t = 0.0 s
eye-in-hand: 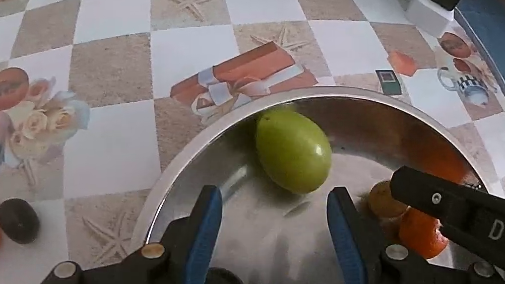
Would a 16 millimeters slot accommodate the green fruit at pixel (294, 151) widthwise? no
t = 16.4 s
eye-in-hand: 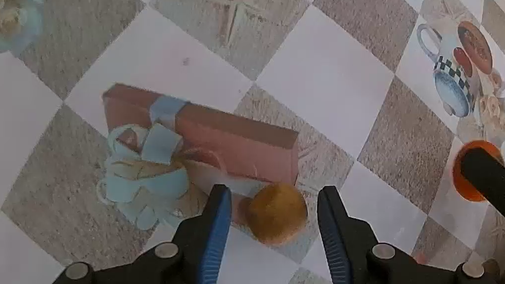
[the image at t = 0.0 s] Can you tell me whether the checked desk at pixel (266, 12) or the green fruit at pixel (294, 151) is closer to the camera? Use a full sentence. Between the checked desk at pixel (266, 12) and the green fruit at pixel (294, 151), the one more in the foreground is the green fruit.
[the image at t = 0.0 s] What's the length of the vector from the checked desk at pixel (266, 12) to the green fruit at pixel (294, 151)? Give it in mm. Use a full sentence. The checked desk at pixel (266, 12) and the green fruit at pixel (294, 151) sit about 150 millimeters from each other.
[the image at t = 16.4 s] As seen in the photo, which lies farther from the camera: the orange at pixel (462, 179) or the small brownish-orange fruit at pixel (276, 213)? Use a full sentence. Depth comparison of the orange at pixel (462, 179) and the small brownish-orange fruit at pixel (276, 213): the farther is the orange.
